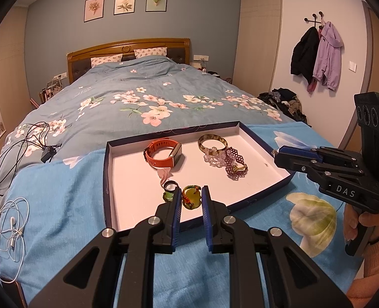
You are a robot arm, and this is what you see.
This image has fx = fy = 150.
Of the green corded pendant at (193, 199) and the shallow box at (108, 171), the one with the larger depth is the shallow box.
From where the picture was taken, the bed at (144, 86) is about 86.2 cm away.
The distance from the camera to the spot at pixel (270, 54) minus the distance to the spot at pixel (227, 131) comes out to 117.8 cm.
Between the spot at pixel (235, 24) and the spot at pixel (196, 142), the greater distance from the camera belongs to the spot at pixel (235, 24).
